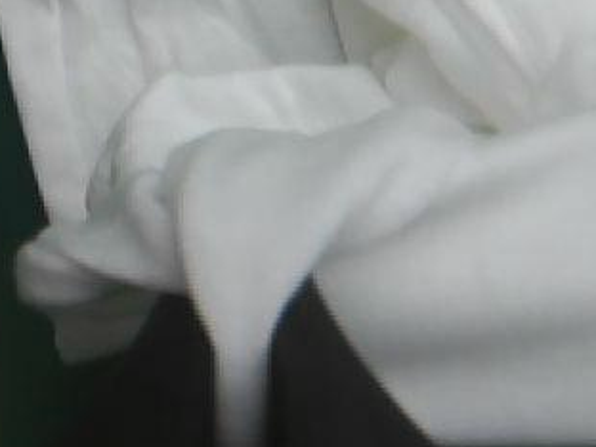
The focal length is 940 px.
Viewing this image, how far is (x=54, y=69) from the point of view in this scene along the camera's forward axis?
22.4 centimetres

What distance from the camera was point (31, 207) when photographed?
9.26 inches

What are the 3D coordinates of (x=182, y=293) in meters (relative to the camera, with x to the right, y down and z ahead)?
(-0.013, 0.008, 0.107)

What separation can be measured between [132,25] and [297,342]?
14.5cm

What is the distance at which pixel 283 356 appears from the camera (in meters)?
0.095

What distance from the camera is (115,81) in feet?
0.736

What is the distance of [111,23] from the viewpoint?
224mm

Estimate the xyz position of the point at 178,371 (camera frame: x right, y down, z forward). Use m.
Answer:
(-0.011, 0.014, 0.092)

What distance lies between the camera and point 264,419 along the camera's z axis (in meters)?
0.101

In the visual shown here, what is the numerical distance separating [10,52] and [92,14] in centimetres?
2.3

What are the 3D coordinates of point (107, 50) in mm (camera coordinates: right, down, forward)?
(-46, -42, 224)

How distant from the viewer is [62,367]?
239 millimetres

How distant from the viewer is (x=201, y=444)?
0.273ft

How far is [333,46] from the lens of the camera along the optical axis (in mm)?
225
